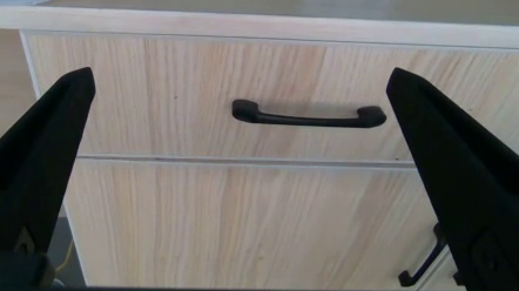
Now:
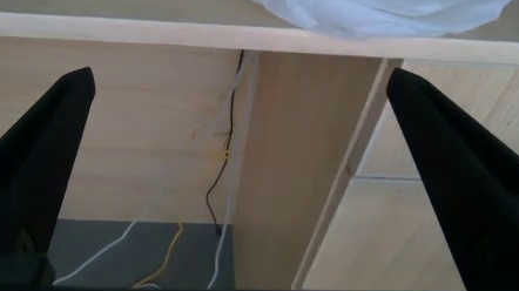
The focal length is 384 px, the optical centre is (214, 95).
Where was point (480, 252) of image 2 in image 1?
on the gripper
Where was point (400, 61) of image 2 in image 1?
[21, 32]
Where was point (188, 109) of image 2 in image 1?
hidden
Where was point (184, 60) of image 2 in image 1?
hidden
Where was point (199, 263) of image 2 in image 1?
hidden
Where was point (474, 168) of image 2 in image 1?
on the gripper
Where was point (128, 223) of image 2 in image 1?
hidden
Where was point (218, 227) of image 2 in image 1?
hidden
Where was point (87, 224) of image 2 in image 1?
out of view
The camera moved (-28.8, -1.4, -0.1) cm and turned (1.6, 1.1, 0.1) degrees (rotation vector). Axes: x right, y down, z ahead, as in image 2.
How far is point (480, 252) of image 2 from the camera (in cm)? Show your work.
Same point in image 1: it moves with the camera, so can't triangulate
Depth ≈ 8.4 cm
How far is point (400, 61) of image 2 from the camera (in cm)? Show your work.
Same point in image 1: (21, 32)
Lens distortion: small
Corrected for the turn = (21, 32) rotated by (-1.6, -1.1, -0.1) degrees = (12, 43)
Disparity in x = 12 − 400 = -388 px
Pixels from centre = 12 − 214 = -202 px
Depth = (focal length × move right − pixels from centre × move ahead) / disparity = (384 × (-28.8) − (-202) × (-0.1)) / (-388) = (-11059.2 − 20.2) / (-388) = -11079.4 / (-388) = 28.6 cm
